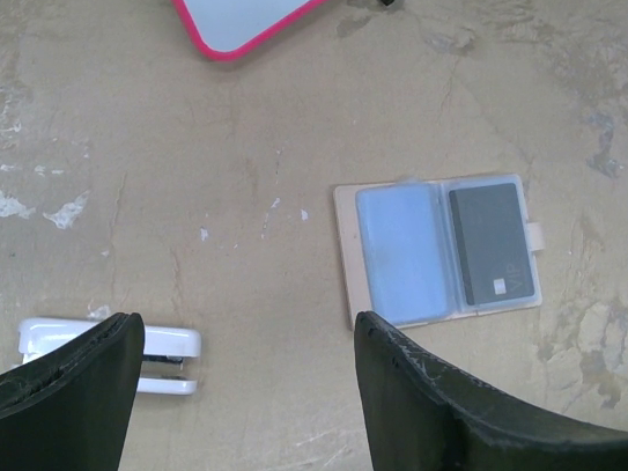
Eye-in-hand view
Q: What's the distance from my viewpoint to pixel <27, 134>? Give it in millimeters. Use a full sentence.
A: Along the camera's viewing axis, pixel <27, 134> is 299 mm out.
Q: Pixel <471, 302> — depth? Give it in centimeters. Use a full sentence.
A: Pixel <471, 302> appears at a camera distance of 36.9 cm.
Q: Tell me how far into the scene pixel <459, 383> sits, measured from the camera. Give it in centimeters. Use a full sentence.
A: From the viewpoint of this photo, pixel <459, 383> is 9.2 cm away.
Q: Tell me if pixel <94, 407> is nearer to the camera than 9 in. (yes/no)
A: yes
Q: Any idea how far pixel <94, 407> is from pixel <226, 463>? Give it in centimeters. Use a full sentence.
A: The vector from pixel <94, 407> to pixel <226, 463> has a length of 23.6 cm.
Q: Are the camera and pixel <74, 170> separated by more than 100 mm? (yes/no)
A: yes
